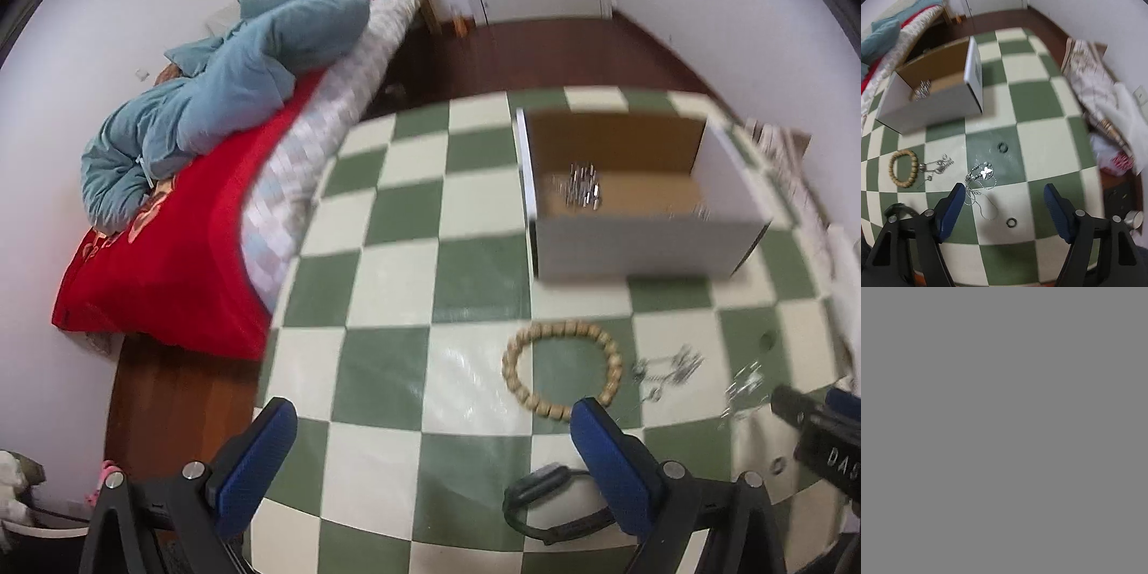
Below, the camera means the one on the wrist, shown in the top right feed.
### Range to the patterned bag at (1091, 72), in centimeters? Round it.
It's 48 centimetres away.

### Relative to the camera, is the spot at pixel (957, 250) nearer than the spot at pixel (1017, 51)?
Yes

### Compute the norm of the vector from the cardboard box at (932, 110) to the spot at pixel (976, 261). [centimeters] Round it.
I'd say 23 centimetres.

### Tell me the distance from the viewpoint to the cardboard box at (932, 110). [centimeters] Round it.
It's 17 centimetres away.

